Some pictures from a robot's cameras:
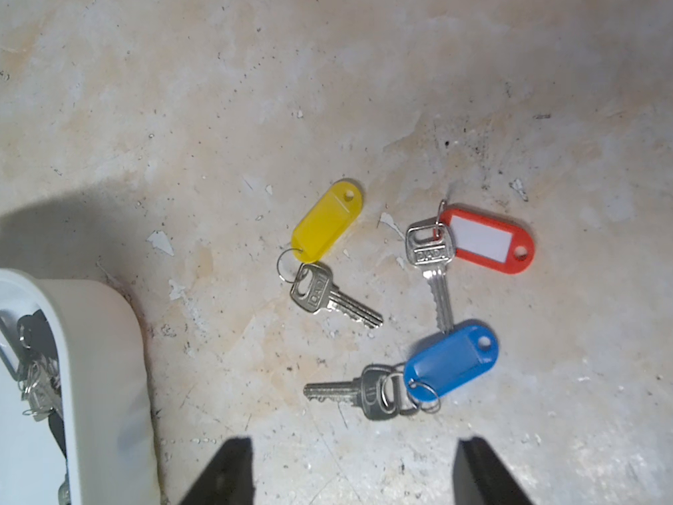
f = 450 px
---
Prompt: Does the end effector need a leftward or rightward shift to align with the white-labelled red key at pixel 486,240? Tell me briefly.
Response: Right.

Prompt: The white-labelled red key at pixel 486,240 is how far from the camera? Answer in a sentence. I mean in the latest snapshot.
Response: The white-labelled red key at pixel 486,240 sits about 21.9 cm away.

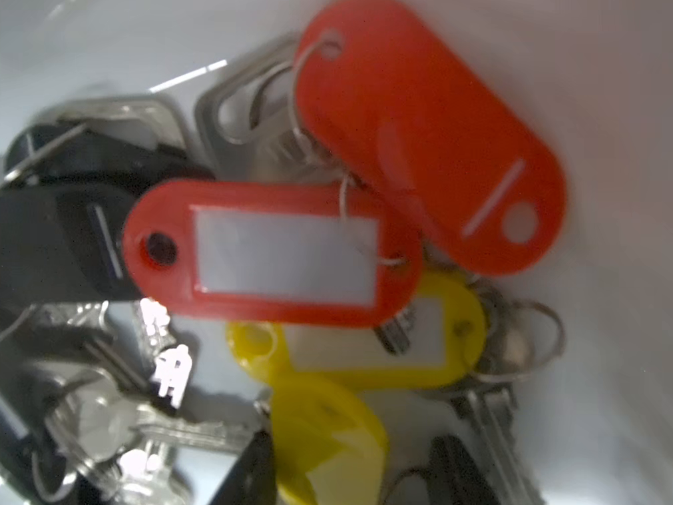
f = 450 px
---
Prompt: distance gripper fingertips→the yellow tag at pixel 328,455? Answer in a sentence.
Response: The fingertips are 1.3 cm from the yellow tag at pixel 328,455.

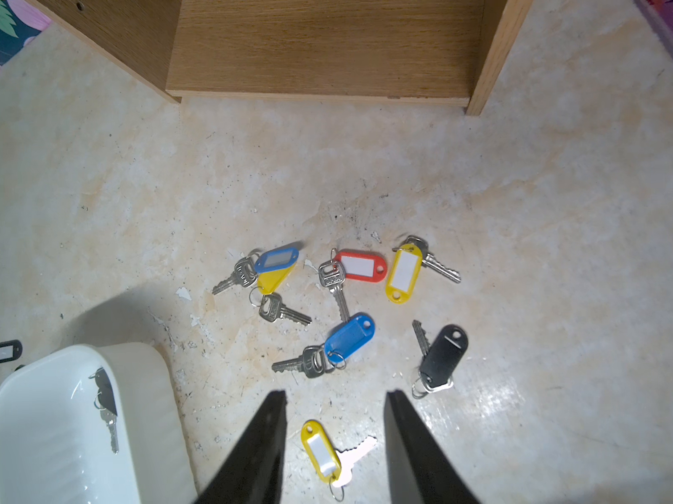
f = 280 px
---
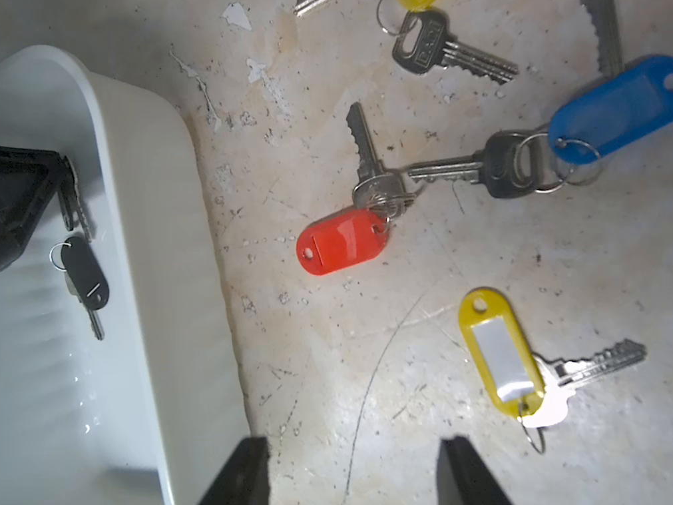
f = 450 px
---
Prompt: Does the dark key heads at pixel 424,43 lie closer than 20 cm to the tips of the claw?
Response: Yes

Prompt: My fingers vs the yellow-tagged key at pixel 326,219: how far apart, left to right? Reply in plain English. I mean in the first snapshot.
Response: For the yellow-tagged key at pixel 326,219: 0.6 cm to the left.

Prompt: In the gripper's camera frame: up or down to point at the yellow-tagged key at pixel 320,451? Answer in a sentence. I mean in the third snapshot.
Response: Shift down, then it points at the yellow-tagged key at pixel 320,451.

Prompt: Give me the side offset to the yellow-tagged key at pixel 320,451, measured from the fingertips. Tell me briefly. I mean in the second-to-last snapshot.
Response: Roughly 0.3 cm to the left.

